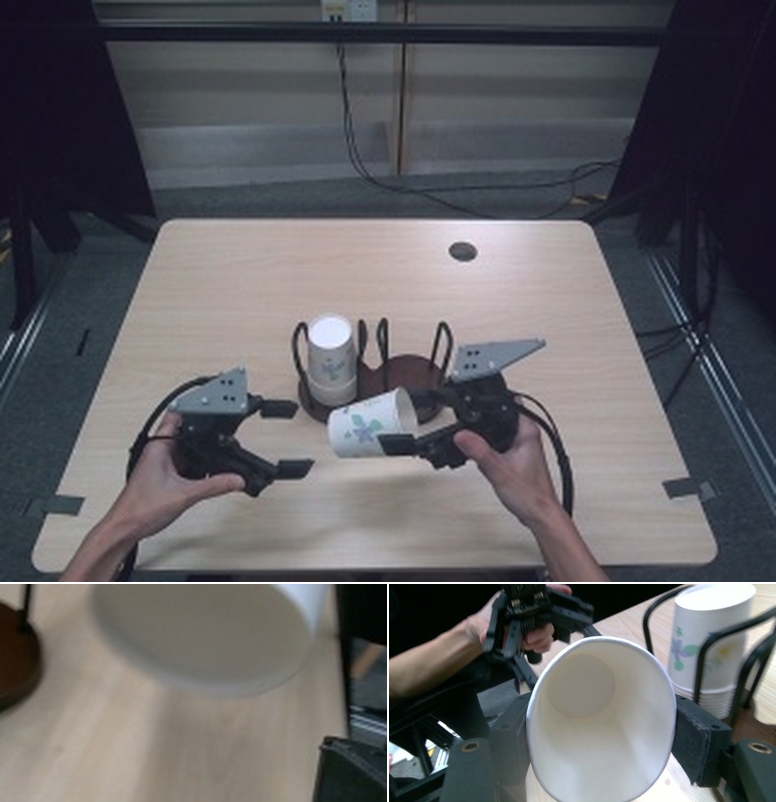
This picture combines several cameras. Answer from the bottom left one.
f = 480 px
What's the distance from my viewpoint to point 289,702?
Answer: 0.312 metres
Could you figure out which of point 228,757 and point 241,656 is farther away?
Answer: point 228,757
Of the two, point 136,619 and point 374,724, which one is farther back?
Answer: point 374,724
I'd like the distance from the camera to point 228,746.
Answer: 0.267 metres
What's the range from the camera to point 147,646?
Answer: 0.133 metres
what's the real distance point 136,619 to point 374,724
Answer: 1.440 metres
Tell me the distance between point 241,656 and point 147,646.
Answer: 0.025 metres
